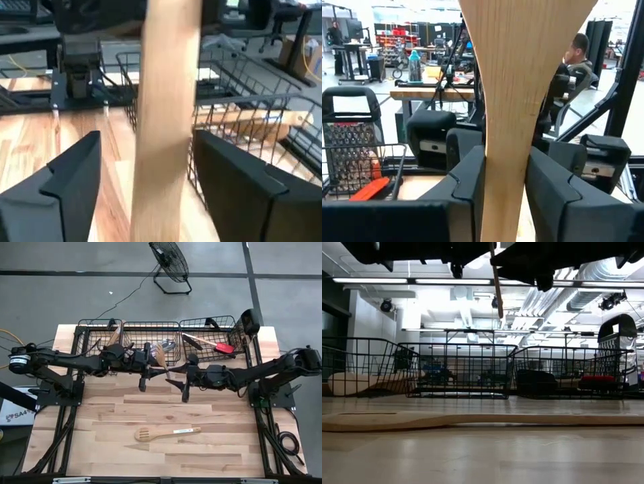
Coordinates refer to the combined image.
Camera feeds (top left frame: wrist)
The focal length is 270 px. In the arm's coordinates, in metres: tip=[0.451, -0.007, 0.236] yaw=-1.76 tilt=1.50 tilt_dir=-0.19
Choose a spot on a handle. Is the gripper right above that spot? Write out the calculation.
Handle: at (168, 102)
Going straight down, the gripper lands at: (151, 139)
Error right in the picture ≈ 0.005 m
Error up in the picture ≈ -0.004 m
Picture right, in the arm's axes = (cos(yaw), sin(yaw)) = (cos(-1.76), sin(-1.76)) = (-0.188, -0.982)
Picture up, in the arm's axes = (-sin(yaw), cos(yaw)) = (0.982, -0.188)
Move = error right * picture right + error up * picture up = 0.005 * (-0.188, -0.982) + (-0.004) * (0.982, -0.188) = (-0.005, -0.004) m
Goal = tip + move = (0.451, -0.007) + (-0.005, -0.004) = (0.446, -0.011) m
Length of the move = sqrt((-0.005)^2 + (-0.004)^2) = 0.006 m
Lined up (within 0.02 m)? 0.006 < 0.02, so yes
